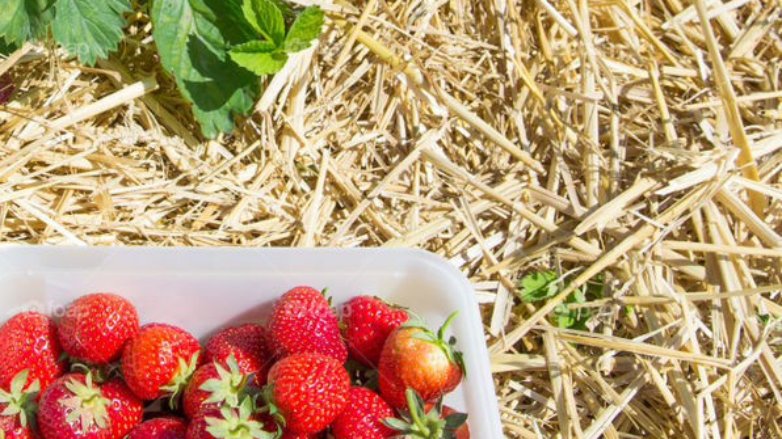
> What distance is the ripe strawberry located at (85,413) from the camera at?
about 67 cm
